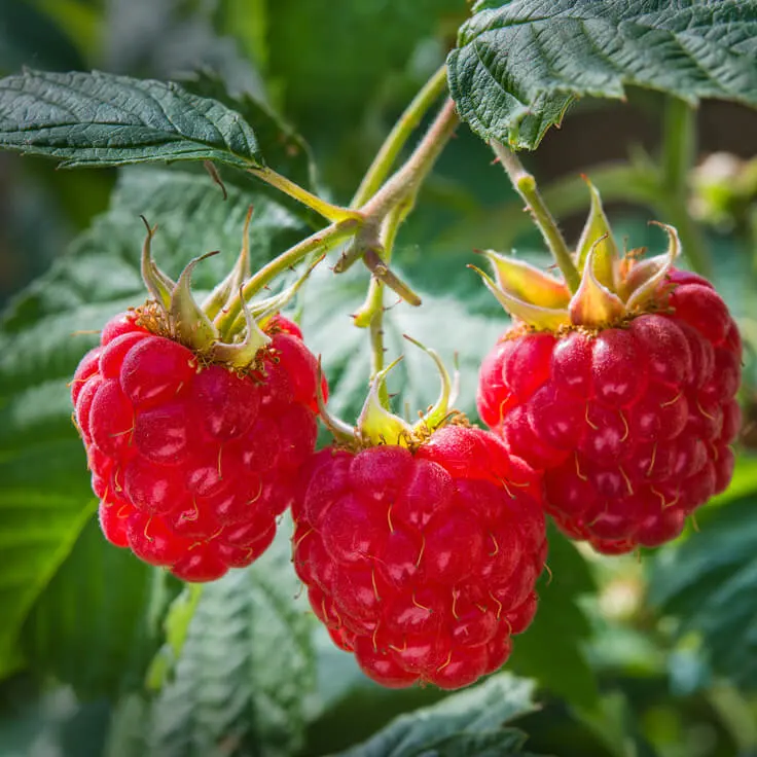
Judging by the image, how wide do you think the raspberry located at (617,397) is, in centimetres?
2.1 cm.
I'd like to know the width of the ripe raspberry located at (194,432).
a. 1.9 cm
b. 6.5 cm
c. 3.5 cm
a.
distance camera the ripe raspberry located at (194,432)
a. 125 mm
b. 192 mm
a.
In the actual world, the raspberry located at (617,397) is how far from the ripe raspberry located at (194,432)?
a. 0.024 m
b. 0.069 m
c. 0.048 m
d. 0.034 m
d.
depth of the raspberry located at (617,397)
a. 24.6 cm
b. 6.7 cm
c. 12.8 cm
c.
